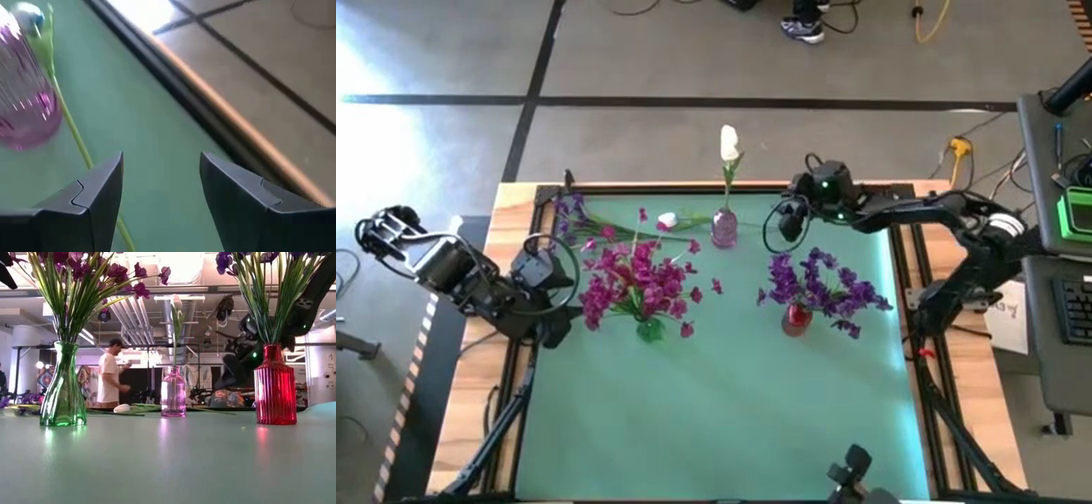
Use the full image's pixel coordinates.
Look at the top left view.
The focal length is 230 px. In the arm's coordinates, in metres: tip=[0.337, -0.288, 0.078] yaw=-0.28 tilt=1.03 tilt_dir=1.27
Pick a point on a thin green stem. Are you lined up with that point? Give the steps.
Thin green stem: pixel (76, 136)
Spot straight below the gripper: (157, 212)
Offset right in the image: about -0.072 m
Offset up in the image: about 0.066 m
Image right, in the arm's axes = (cos(yaw), sin(yaw)) = (cos(-0.28), sin(-0.28)) = (0.961, -0.276)
Image up, in the arm's axes = (-sin(yaw), cos(yaw)) = (0.276, 0.961)
Move = offset right * image right + offset up * image up = -0.072 * (0.961, -0.276) + 0.066 * (0.276, 0.961) = (-0.051, 0.083) m
Goal = tip + move = (0.337, -0.288) + (-0.051, 0.083) = (0.286, -0.205) m
Length of the move = sqrt((-0.051)^2 + 0.083^2) = 0.097 m
Lined up (within 0.02 m)? 0.097 >= 0.02, so no
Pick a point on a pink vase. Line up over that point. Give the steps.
Pink vase: pixel (10, 92)
Spot straight below the gripper: (157, 212)
Offset right in the image: about -0.102 m
Offset up in the image: about 0.059 m
Image right, in the arm's axes = (cos(yaw), sin(yaw)) = (cos(-0.28), sin(-0.28)) = (0.961, -0.276)
Image up, in the arm's axes = (-sin(yaw), cos(yaw)) = (0.276, 0.961)
Move = offset right * image right + offset up * image up = -0.102 * (0.961, -0.276) + 0.059 * (0.276, 0.961) = (-0.082, 0.085) m
Goal = tip + move = (0.337, -0.288) + (-0.082, 0.085) = (0.255, -0.203) m
Length of the move = sqrt((-0.082)^2 + 0.085^2) = 0.118 m
Lined up before the move (within 0.02 m)? 0.118 >= 0.02, so no
